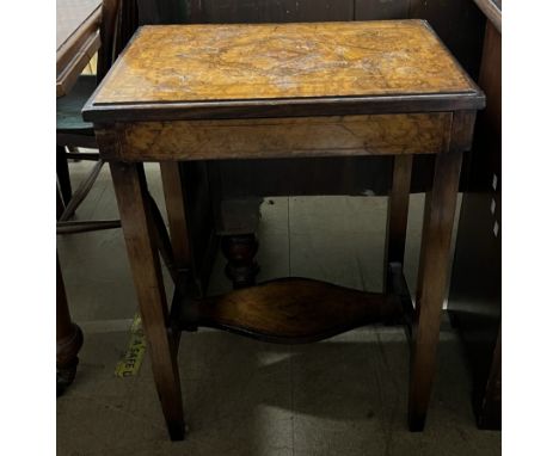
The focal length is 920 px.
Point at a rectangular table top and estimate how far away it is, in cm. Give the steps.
Position in the image: (281, 71)
Opposite edges: (105, 78), (460, 67)
Size in the image = √((460 - 105)² + (78 - 67)²) = 355 px
True size ≈ 53.9 cm
Distance from the camera = focal length · true size / size in the image = 920 · 53.9 / 355 = 139.7 cm
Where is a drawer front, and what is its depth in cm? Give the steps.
Position in the image: (277, 136)
Opposite edges: (98, 141), (449, 131)
Size in the image = √((449 - 98)² + (141 - 131)²) = 351 px
True size ≈ 50.9 cm
Distance from the camera = focal length · true size / size in the image = 920 · 50.9 / 351 = 133.4 cm
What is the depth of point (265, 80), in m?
1.363
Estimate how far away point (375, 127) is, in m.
1.331
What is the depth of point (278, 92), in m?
1.322
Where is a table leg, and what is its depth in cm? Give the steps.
Position in the image: (432, 281)
Opposite edges: (413, 429), (449, 152)
Size in the image = √((449 - 413)² + (429 - 152)²) = 279 px
True size ≈ 45.5 cm
Distance from the camera = focal length · true size / size in the image = 920 · 45.5 / 279 = 150.0 cm
